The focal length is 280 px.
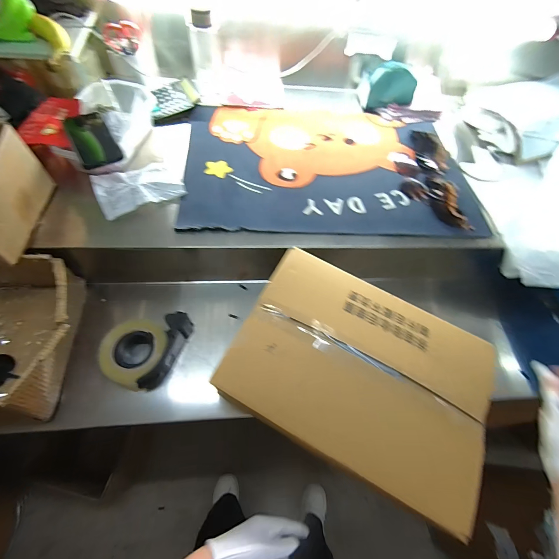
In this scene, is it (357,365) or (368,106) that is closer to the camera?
(357,365)

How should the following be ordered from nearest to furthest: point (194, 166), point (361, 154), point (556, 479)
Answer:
point (556, 479) → point (194, 166) → point (361, 154)

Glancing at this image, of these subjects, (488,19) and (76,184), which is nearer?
(76,184)

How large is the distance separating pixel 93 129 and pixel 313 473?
4.600 feet

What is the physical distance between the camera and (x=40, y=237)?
0.52m

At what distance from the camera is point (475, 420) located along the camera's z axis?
16.91 inches

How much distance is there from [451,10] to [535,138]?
0.42m

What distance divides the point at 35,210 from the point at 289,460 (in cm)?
117.0

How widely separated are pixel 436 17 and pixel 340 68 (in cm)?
27.6

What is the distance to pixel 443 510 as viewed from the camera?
15.03 inches

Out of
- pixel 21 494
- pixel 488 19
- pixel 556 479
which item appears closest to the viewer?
pixel 556 479

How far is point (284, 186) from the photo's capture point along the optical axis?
2.109 ft

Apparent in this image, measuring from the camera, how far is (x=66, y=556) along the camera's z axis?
3.041 feet

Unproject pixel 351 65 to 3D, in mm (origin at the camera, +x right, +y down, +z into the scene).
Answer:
(223, -664, 890)

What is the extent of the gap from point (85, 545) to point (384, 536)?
3.666 feet

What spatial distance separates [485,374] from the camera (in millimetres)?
464

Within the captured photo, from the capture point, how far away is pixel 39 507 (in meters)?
0.94

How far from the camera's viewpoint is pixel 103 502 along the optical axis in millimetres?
989

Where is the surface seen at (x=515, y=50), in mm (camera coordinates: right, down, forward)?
(699, -678, 866)

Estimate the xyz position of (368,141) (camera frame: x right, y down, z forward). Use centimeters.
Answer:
(23.3, -36.1, 74.9)

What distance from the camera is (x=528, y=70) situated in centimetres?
88.9

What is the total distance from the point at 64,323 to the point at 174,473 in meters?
0.91

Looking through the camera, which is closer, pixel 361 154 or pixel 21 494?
pixel 361 154
